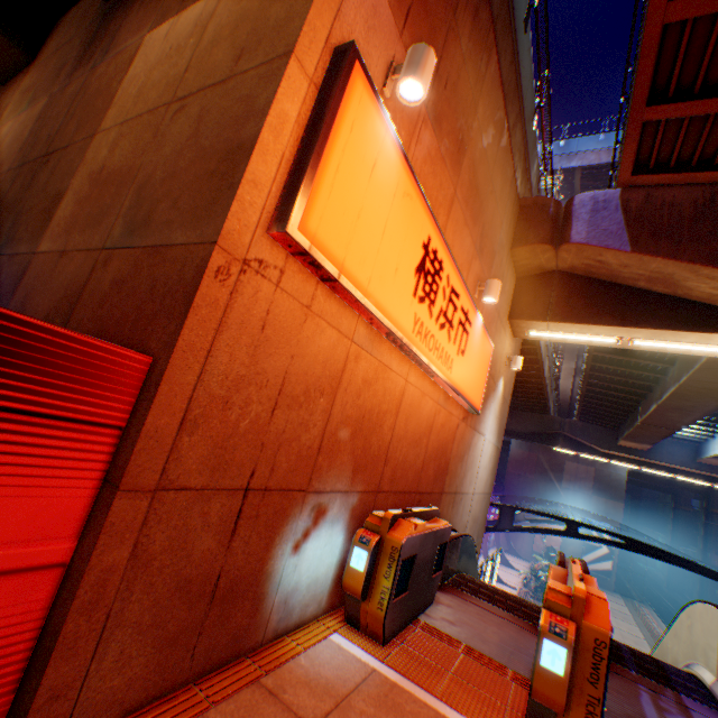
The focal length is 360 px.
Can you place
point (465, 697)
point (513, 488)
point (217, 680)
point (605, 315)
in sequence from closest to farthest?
point (217, 680) → point (465, 697) → point (605, 315) → point (513, 488)

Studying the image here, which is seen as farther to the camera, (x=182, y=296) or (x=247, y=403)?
(x=247, y=403)

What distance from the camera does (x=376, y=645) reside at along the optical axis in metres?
3.56

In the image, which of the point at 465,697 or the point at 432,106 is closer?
the point at 465,697

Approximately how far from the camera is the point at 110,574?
6.32 ft

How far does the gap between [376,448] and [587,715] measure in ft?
9.06

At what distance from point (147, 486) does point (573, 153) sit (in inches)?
1318

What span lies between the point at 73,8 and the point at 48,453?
11430 millimetres

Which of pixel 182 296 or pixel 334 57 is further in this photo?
pixel 334 57

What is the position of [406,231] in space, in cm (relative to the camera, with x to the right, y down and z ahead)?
(51, -138, 388)

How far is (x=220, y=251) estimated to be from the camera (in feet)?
7.30

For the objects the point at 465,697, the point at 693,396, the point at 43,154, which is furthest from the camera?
the point at 693,396

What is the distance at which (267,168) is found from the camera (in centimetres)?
245

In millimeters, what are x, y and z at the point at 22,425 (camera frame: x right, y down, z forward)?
(-1563, 311, 1670)

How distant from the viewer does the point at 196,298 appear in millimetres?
2135

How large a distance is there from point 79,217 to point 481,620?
6726 millimetres

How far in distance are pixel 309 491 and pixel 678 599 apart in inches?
2450

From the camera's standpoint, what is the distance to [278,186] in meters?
2.55

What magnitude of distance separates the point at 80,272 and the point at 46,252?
101cm

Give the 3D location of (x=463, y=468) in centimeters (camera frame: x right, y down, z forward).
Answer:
(242, 253, 829)

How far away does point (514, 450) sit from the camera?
45.9 m

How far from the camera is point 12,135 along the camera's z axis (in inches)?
255

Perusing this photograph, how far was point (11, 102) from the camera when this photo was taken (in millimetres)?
7715
